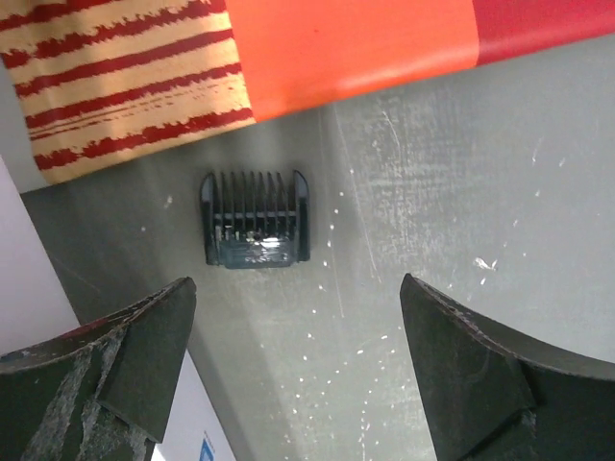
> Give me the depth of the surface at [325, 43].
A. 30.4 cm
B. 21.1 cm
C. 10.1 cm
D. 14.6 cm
D
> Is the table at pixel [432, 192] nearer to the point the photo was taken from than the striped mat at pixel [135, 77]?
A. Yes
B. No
B
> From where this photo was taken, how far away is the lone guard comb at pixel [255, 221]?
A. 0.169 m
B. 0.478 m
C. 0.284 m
A
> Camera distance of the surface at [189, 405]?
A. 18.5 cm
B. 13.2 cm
A
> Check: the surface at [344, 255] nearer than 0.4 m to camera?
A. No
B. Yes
B
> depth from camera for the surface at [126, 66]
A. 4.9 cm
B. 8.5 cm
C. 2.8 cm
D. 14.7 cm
D
